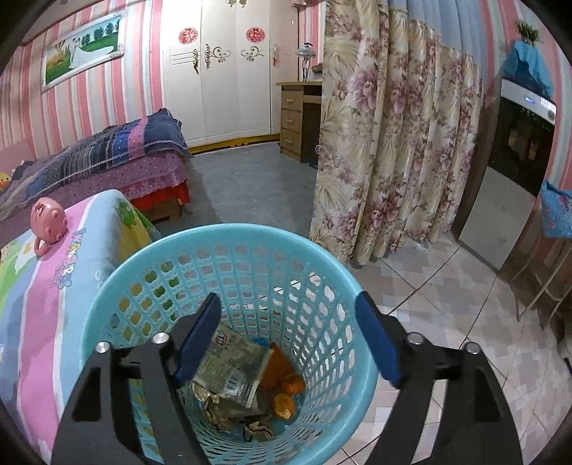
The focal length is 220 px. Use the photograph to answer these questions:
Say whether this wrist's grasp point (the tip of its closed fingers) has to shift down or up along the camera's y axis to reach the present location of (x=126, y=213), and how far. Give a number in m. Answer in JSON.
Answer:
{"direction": "up", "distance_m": 0.082}

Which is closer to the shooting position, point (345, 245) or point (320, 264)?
point (320, 264)

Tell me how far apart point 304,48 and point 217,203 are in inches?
63.30

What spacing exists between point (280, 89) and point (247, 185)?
5.183 ft

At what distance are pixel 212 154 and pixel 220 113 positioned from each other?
477 millimetres

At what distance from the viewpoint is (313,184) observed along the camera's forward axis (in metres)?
1.559

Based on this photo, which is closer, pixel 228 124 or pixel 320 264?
pixel 320 264

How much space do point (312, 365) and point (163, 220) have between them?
47.06 inches

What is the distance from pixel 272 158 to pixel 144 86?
200.6cm

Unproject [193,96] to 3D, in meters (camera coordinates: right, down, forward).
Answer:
(-0.978, -1.452, 1.825)

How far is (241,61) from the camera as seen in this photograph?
71.79 inches

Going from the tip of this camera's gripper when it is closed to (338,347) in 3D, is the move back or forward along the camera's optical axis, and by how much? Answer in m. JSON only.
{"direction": "forward", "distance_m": 0.054}

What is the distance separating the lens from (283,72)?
2110 millimetres

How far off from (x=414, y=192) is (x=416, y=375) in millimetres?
800

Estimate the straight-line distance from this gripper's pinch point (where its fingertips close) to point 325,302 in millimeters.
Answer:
92

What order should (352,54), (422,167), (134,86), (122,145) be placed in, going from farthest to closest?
1. (134,86)
2. (122,145)
3. (422,167)
4. (352,54)

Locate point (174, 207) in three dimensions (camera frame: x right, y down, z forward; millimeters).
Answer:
(-606, -146, 1071)

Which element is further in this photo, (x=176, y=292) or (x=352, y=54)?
(x=352, y=54)

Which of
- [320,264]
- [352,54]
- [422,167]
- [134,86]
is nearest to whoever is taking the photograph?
[320,264]

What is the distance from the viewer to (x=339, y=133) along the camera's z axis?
507 millimetres

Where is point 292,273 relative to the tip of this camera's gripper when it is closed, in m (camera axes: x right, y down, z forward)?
(0.005, 0.005, 0.110)

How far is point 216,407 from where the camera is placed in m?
0.236

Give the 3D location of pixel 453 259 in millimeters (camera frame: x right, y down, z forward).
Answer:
(874, 128, 914)

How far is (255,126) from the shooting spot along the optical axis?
236.2 cm

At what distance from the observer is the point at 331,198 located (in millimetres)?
621

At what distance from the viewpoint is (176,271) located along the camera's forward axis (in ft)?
0.762

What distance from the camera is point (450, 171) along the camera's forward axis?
710 millimetres
